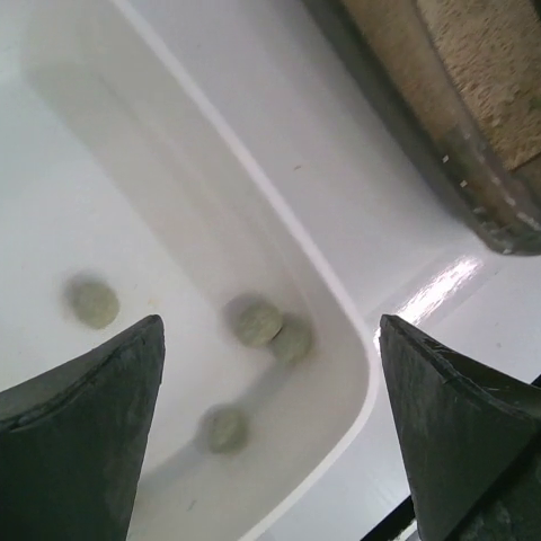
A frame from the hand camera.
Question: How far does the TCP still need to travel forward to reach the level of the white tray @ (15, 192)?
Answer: 15.6 centimetres along the approach axis.

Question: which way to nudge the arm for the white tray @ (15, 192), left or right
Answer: My answer: left.

